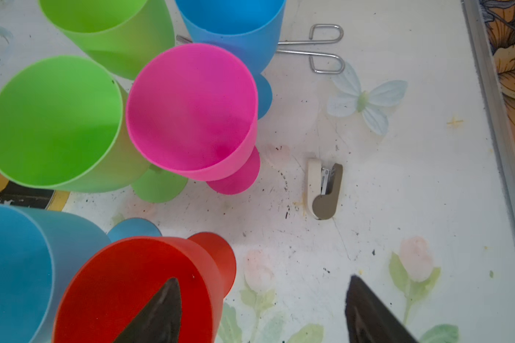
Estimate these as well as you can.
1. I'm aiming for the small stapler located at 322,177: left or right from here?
Right.
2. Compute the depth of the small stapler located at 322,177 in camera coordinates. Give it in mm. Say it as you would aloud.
Two hundred ninety-one millimetres.
